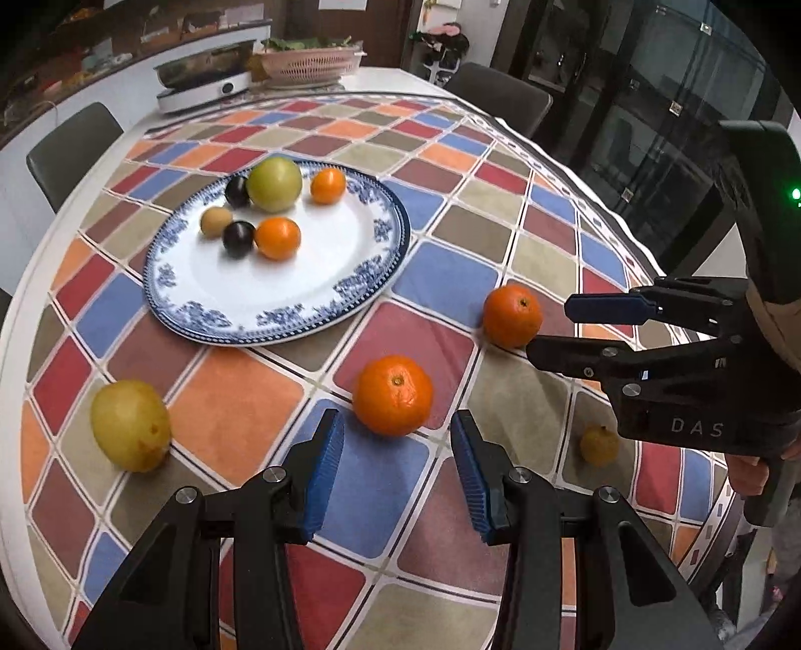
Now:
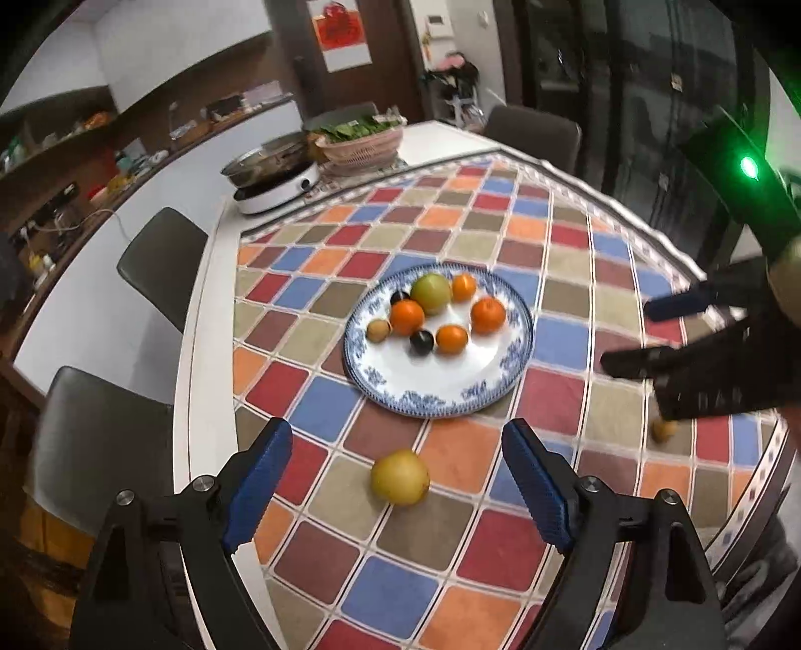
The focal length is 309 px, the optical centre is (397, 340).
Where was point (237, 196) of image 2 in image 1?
[161, 94]
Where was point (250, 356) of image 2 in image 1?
[81, 248]
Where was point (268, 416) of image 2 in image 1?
[63, 316]
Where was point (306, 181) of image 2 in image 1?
[229, 85]
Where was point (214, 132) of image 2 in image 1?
[181, 42]
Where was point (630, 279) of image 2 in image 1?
[571, 241]
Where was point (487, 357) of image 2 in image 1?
[324, 274]
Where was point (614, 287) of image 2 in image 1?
[547, 242]
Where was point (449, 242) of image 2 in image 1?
[343, 149]
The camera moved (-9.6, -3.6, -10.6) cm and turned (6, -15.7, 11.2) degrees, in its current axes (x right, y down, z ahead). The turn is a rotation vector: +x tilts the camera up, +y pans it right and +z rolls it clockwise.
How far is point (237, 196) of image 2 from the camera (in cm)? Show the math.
Match in image 1: (161, 94)
Lens distortion: too large to triangulate
Depth ~ 67.9 cm
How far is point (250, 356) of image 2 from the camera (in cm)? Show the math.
Match in image 1: (81, 248)
Lens distortion: too large to triangulate
Depth ~ 39.3 cm
